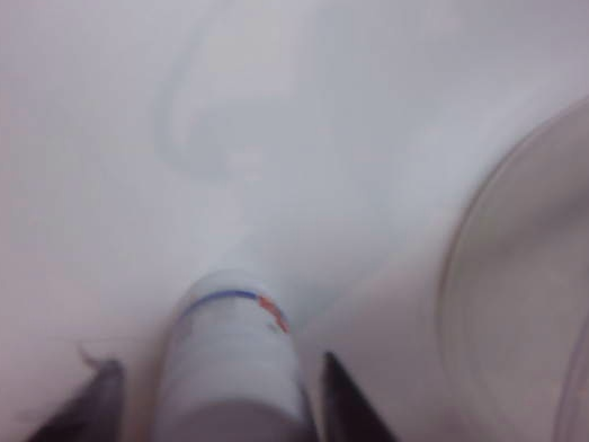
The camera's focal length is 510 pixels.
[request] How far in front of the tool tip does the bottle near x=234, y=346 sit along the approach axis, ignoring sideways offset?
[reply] 0.007m
